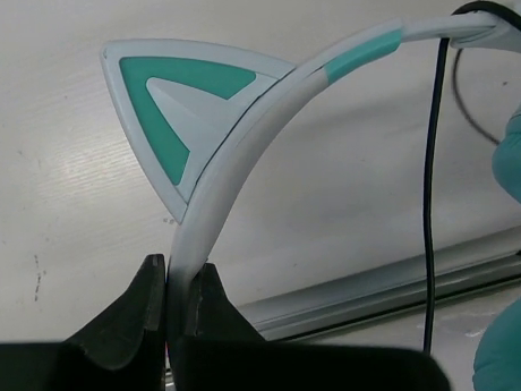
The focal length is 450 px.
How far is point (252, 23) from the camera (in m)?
0.326
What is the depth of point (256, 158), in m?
0.123
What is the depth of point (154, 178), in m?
0.125
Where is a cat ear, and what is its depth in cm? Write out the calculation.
Pixel: (182, 94)
Endpoints: (104, 47), (227, 136)
Apparent size = √((227 - 104)² + (136 - 47)²) = 152 px
Actual size ≈ 4.2 cm
Depth = focal length · actual size / apparent size = 450 · 4.2 / 152 = 12.4 cm
